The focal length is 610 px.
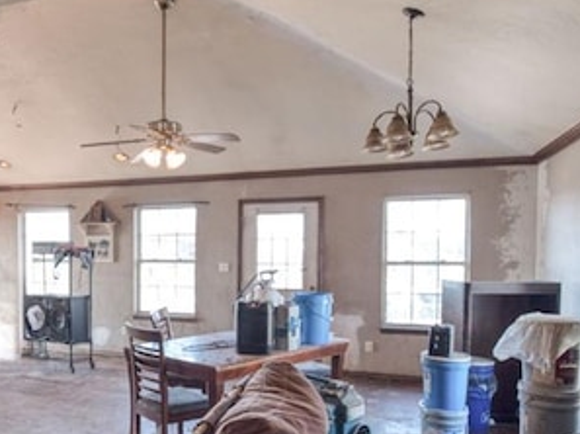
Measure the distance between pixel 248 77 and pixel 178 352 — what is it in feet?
9.09

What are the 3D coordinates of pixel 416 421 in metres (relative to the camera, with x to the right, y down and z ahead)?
(1.00, 1.66, 5.10)

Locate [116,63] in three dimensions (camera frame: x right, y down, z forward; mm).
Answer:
(-1562, -1365, 5398)

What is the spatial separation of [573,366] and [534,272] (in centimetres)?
276

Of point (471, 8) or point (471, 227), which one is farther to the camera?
point (471, 227)

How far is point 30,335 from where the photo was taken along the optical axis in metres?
7.05

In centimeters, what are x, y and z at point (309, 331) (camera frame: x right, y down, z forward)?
(12, 80, 429)

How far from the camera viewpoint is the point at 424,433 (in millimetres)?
4081

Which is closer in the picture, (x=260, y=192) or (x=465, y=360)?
(x=465, y=360)

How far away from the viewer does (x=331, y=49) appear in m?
5.22

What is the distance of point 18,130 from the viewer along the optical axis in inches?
257

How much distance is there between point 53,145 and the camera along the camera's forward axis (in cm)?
678

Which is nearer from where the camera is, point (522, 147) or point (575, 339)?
point (575, 339)

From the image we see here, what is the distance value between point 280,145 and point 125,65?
6.07 feet

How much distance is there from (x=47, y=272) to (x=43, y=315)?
3.15 ft

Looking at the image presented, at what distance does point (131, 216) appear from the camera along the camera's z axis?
746cm

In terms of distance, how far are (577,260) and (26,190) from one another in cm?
631

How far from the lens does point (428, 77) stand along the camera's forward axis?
4931 mm

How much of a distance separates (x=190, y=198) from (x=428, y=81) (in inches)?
126

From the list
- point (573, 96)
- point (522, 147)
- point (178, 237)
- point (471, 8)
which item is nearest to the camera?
point (471, 8)

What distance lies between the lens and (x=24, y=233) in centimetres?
784

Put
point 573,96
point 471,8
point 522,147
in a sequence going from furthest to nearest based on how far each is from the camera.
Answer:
point 522,147, point 573,96, point 471,8

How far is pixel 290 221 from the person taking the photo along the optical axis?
22.9ft
